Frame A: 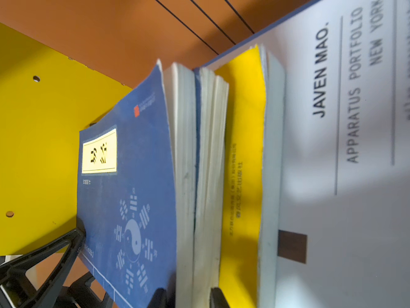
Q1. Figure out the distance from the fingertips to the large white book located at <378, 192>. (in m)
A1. Approximately 0.088 meters

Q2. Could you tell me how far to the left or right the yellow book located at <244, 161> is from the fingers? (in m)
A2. 0.031 meters right

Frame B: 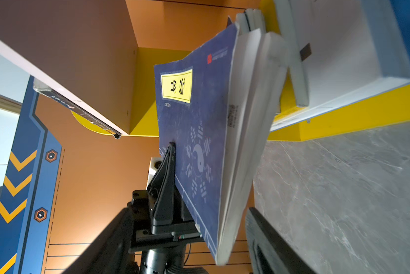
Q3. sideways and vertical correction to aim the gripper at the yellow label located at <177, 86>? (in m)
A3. 0.010 meters left and 0.036 meters up

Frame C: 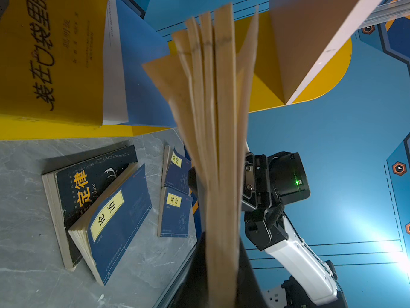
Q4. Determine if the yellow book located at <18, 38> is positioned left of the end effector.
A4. Yes

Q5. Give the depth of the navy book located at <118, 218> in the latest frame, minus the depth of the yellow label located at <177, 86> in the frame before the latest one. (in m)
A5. 0.220 meters

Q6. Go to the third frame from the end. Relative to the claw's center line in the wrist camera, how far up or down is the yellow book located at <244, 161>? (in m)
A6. 0.048 meters up

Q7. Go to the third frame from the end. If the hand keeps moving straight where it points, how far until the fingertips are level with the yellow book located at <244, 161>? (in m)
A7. Approximately 0.036 meters

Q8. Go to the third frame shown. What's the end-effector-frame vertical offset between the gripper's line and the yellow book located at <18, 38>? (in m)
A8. 0.076 meters up

